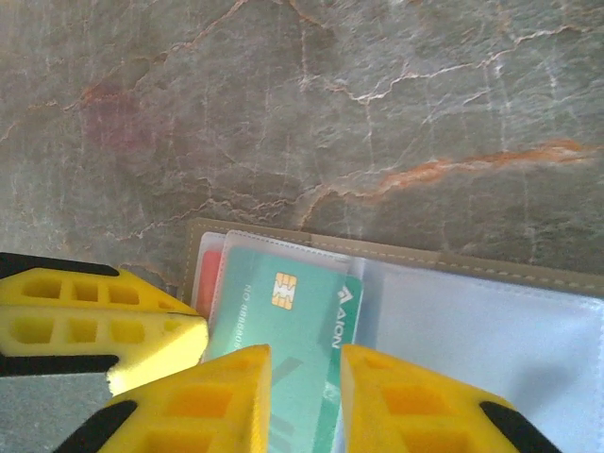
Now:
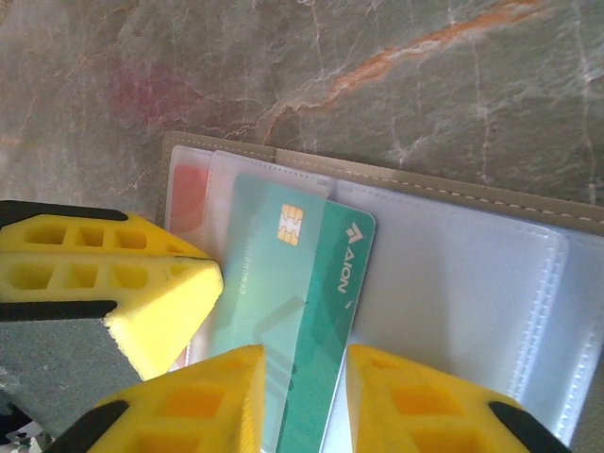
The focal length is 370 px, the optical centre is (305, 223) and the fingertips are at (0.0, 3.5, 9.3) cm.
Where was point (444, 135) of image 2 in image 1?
[493, 245]
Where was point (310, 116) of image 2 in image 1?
[357, 204]
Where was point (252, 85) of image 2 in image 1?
[294, 162]
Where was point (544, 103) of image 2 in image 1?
[585, 234]
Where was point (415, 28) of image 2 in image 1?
[469, 148]
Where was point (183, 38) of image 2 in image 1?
[217, 102]
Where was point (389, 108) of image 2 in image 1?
[440, 211]
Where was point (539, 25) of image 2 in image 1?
[583, 170]
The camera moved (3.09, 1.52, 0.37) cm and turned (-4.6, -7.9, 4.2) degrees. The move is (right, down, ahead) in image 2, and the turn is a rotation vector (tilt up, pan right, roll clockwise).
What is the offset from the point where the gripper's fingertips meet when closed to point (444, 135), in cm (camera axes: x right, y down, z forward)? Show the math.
In image 1: (493, 245)
Lens distortion: small
Without the rotation = (493, 245) rotated by (4.6, 7.9, -4.2) degrees = (563, 199)
Parallax in x = 563 - 444 = 119 px
Pixels from centre = 563 - 305 = 258 px
Depth = (focal length × move right - pixels from centre × move ahead) / parallax = (370 × 3.09 - 258 × 0.37) / 119 = (1143.3 - 95.46) / 119 = 1047.84 / 119 = 8.8 cm
Right of the camera = (x - centre x) × depth / focal length = (444 - 305) × 8.8 / 370 = 3.3 cm
Down from the camera = (y - centre y) × depth / focal length = (135 - 223) × 8.8 / 370 = -2.1 cm
Offset = (right, down, depth) - fingertips = (3.3, -2.1, 8.8) - (0.0, 3.5, 9.3) = (3.3, -5.6, -0.5) cm
Between the fingers? no
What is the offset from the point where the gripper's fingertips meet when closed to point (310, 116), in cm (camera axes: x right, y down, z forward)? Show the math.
In image 1: (357, 204)
Lens distortion: small
Without the rotation = (357, 204) rotated by (4.6, 7.9, -4.2) degrees = (408, 167)
Parallax in x = 408 - 310 = 98 px
Pixels from centre = 408 - 305 = 103 px
Depth = (focal length × move right - pixels from centre × move ahead) / parallax = (370 × 3.09 - 103 × 0.37) / 98 = (1143.3 - 38.11) / 98 = 1105.19 / 98 = 11.3 cm
Right of the camera = (x - centre x) × depth / focal length = (310 - 305) × 11.3 / 370 = 0.2 cm
Down from the camera = (y - centre y) × depth / focal length = (116 - 223) × 11.3 / 370 = -3.3 cm
Offset = (right, down, depth) - fingertips = (0.2, -3.3, 11.3) - (0.0, 3.5, 9.3) = (0.2, -6.8, 2.0) cm
Between the fingers? no
